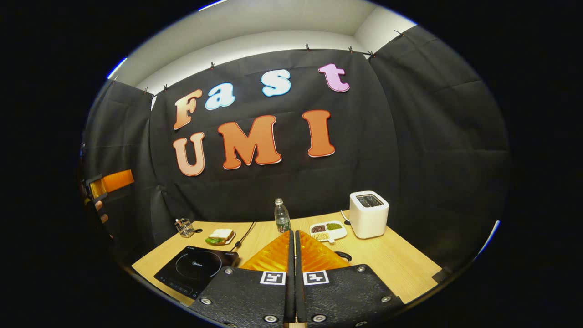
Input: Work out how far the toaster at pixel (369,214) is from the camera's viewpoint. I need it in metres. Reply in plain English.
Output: I'd say 0.417 m.
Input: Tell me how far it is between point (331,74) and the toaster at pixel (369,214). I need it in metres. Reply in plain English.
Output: About 0.938 m apart.
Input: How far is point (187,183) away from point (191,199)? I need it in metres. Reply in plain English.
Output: Close to 0.122 m.
